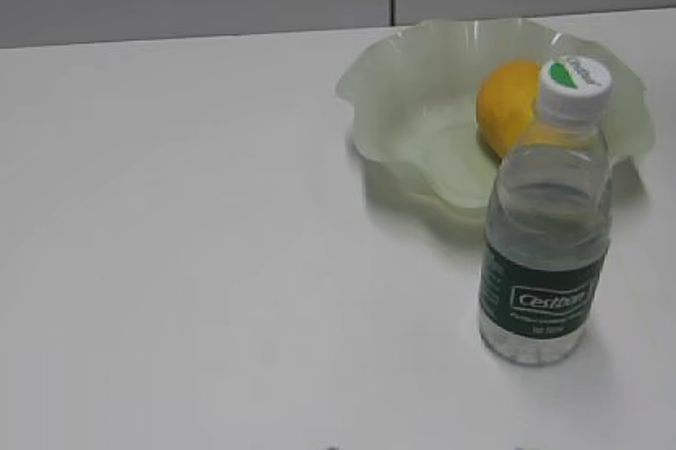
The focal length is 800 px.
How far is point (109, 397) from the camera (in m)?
0.426
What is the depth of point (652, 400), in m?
0.432
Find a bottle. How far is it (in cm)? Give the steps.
Pixel: (548, 220)
Opposite edges: (490, 204), (609, 216)
Size in the image = √((609 - 490)² + (216 - 204)²) = 120 px
True size ≈ 5.7 cm
Depth = focal length × true size / size in the image = 800 × 5.7 / 120 = 38.0 cm
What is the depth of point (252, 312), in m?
0.469
